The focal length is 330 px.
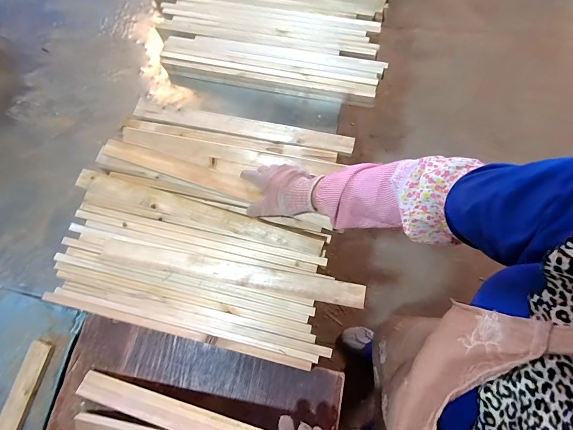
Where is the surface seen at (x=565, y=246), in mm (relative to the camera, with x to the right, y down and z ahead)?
(178, 20, 211)

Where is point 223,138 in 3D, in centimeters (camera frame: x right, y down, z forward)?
(-13.6, -16.6, 71.9)

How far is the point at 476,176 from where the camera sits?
35.3cm

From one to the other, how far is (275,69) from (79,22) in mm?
527

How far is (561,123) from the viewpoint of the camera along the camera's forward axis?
5.185 feet

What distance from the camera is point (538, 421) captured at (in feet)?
0.67

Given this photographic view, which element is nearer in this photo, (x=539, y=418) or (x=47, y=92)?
(x=539, y=418)

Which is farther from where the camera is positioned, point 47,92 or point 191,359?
point 47,92

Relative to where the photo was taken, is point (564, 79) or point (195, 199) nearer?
point (195, 199)

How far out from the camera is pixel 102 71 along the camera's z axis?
795 mm

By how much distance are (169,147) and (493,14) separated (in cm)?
176.0

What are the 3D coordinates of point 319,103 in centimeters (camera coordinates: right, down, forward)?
(7.5, -25.3, 75.5)

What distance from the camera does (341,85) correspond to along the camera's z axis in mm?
716

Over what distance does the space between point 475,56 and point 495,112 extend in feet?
0.96

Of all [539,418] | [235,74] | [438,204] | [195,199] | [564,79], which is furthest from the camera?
[564,79]

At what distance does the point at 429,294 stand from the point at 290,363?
865mm

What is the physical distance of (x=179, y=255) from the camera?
2.015 feet

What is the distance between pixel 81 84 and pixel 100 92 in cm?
5.5

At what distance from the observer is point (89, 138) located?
735mm

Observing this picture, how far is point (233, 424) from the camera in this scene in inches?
19.33

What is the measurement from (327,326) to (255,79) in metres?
0.90

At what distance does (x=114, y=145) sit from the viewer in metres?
0.66

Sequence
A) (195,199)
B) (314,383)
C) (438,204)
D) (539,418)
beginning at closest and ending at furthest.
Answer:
(539,418) → (438,204) → (314,383) → (195,199)
